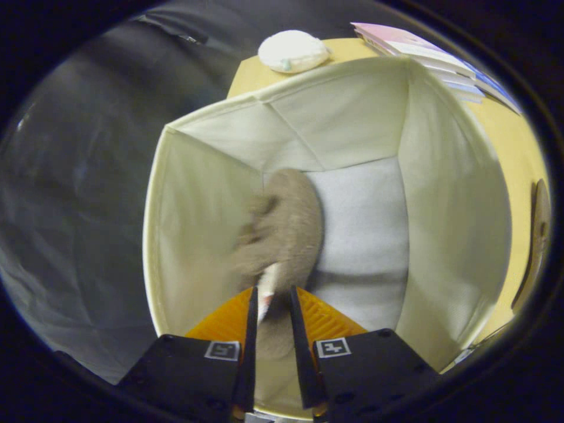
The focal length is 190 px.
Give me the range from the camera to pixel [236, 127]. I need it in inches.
5.8 in
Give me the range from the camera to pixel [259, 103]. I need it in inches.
4.4 in
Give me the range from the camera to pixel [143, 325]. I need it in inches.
12.2 in
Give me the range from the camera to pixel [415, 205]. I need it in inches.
5.9 in
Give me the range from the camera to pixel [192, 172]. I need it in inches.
6.5 in
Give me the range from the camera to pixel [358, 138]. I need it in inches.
6.1 in
